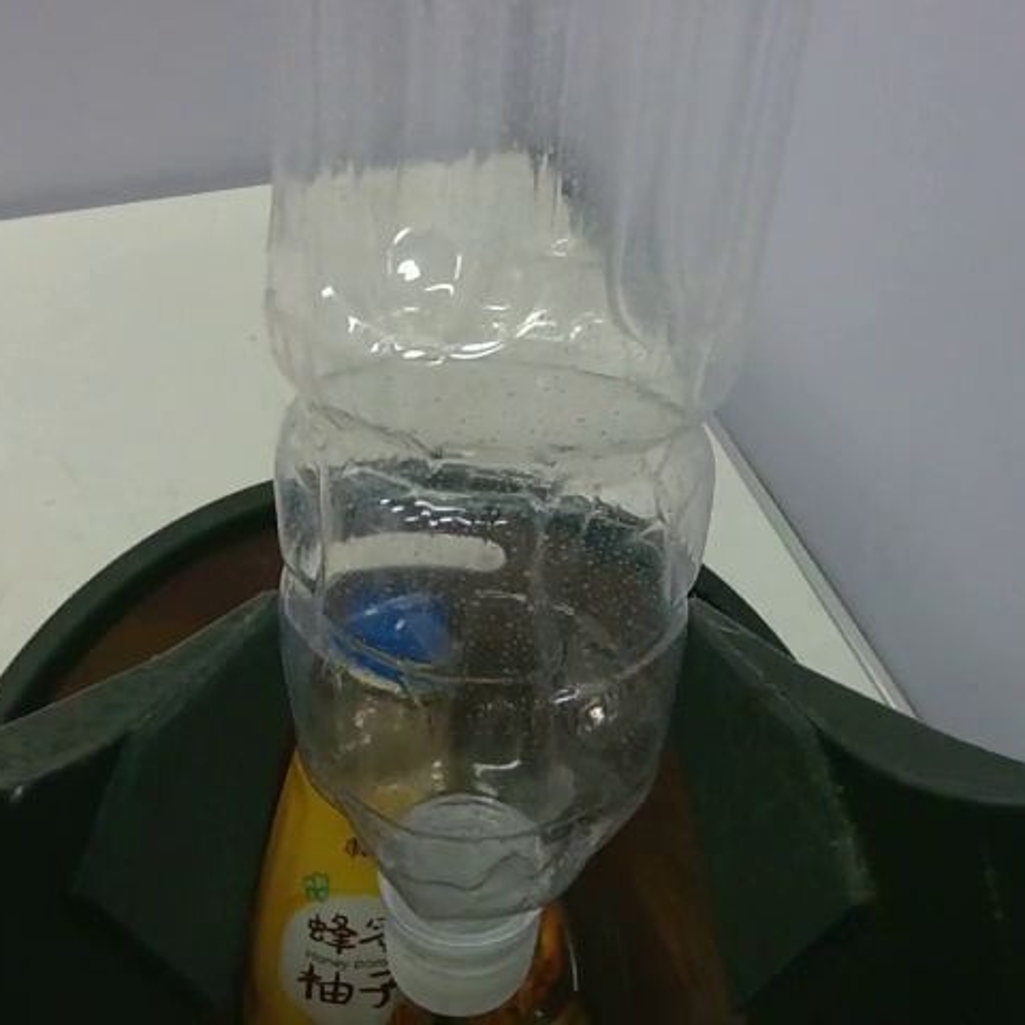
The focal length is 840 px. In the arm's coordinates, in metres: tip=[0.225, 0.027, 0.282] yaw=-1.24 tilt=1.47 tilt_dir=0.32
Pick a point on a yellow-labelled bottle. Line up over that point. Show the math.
Yellow-labelled bottle: at (321, 972)
Spot straight below the gripper: (432, 901)
Error right in the image ≈ -0.035 m
Error up in the image ≈ -0.042 m
Image right, in the arm's axes = (cos(yaw), sin(yaw)) = (cos(-1.24), sin(-1.24)) = (0.325, -0.946)
Image up, in the arm's axes = (-sin(yaw), cos(yaw)) = (0.946, 0.325)
Move = error right · image right + error up · image up = -0.035 · (0.325, -0.946) + (-0.042) · (0.946, 0.325) = (-0.051, 0.019) m
Goal = tip + move = (0.225, 0.027) + (-0.051, 0.019) = (0.174, 0.046) m
Distance to move = √((-0.051)² + 0.019²) = 0.054 m
Lined up already (within 0.02 m)? 0.054 ≥ 0.02, so no
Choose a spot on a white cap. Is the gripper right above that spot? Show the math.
White cap: at (460, 970)
Spot straight below the gripper: (432, 901)
Error right in the image ≈ 0.000 m
Error up in the image ≈ -0.053 m
Image right, in the arm's axes = (cos(yaw), sin(yaw)) = (cos(-1.24), sin(-1.24)) = (0.325, -0.946)
Image up, in the arm's axes = (-sin(yaw), cos(yaw)) = (0.946, 0.325)
Move = error right · image right + error up · image up = 0.000 · (0.325, -0.946) + (-0.053) · (0.946, 0.325) = (-0.050, -0.017) m
Goal = tip + move = (0.225, 0.027) + (-0.050, -0.017) = (0.175, 0.010) m
Distance to move = √((-0.050)² + (-0.017)²) = 0.053 m
Lined up (within 0.02 m)? 0.053 ≥ 0.02, so no
